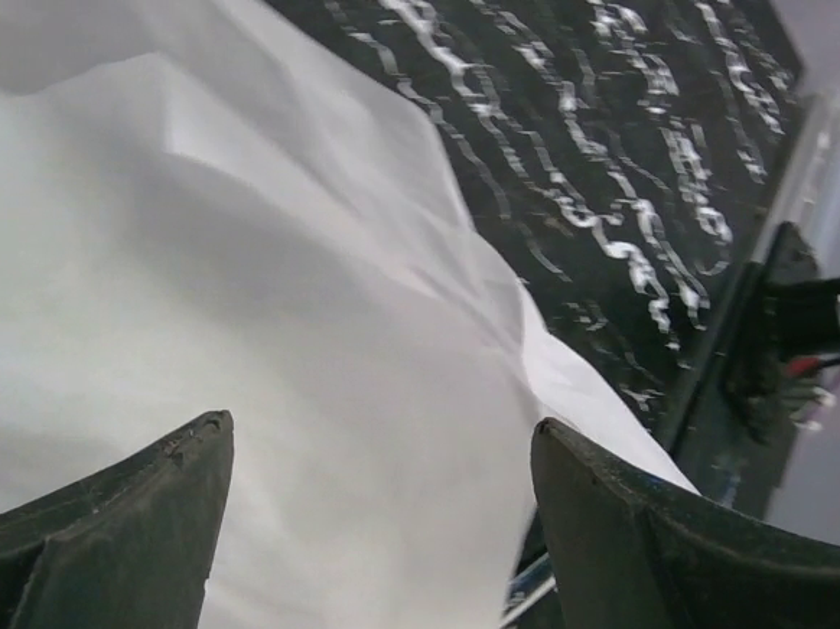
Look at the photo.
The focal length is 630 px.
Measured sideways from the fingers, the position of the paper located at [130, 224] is 10.4cm left.
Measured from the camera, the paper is 25.5cm away.
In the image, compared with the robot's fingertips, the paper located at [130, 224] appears higher.
